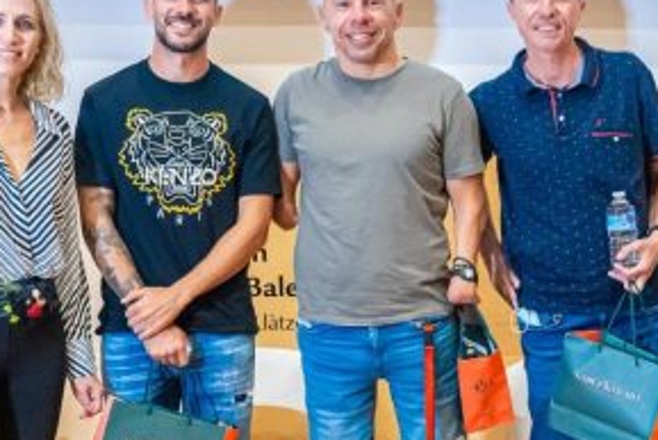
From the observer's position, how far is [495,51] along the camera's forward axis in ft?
13.3

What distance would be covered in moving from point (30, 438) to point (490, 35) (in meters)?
1.72

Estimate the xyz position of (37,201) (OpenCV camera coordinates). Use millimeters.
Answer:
(-597, -36, 3081)

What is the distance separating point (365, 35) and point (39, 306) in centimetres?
90

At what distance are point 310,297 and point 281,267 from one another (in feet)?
2.93

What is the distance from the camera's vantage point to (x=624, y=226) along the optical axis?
10.3 feet

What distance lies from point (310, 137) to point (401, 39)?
91cm

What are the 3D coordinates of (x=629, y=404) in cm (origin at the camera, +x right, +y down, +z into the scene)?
(65, 40, 307)

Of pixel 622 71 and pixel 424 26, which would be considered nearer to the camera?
pixel 622 71

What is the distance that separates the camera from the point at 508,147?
3265 mm

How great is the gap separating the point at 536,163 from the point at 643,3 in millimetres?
989

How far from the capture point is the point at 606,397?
3101 millimetres

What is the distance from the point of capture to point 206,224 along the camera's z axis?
3.27m

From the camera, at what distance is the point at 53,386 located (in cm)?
311

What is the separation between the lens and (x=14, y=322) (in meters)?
3.03

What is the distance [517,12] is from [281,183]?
2.17 feet

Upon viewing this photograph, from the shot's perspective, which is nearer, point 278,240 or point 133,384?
point 133,384

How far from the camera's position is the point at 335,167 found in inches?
127

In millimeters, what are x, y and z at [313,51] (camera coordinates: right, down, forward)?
(-42, -473, 4124)

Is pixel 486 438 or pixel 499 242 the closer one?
pixel 499 242

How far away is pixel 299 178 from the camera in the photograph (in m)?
3.36
